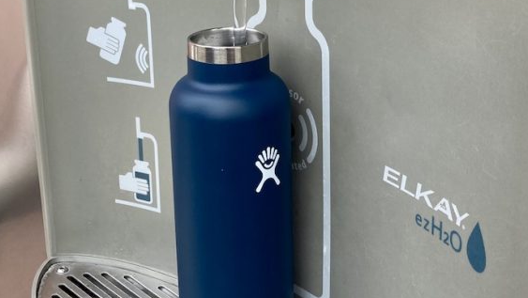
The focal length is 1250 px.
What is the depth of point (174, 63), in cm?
93.9
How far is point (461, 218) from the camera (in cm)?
74.2
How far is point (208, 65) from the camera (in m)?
0.81
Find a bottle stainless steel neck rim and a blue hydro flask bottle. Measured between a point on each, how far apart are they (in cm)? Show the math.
Bottle stainless steel neck rim: pixel (226, 46), depth ≈ 80.1 cm
Blue hydro flask bottle: pixel (233, 216), depth ≈ 81.3 cm
Offset in the image plane ≈ 11.1 cm
Depth offset = 81.3 - 80.1 = 1.2 cm
Total distance = √(offset in the image plane² + depth offset²) = √(11.1² + 1.2²) = 11.2 cm
